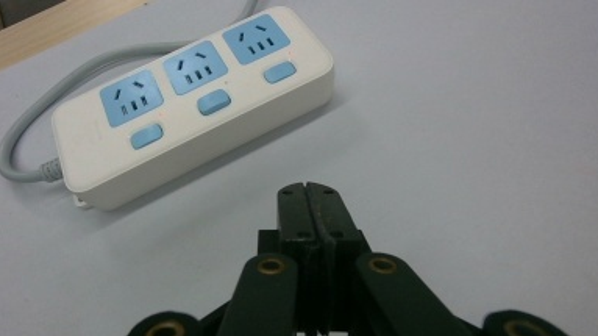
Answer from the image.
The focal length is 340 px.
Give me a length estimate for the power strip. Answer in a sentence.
A ruler laid along the power strip would read about 16.4 cm.
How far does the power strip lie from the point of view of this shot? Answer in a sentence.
Seen from the camera, the power strip lies at a depth of 19.3 cm.
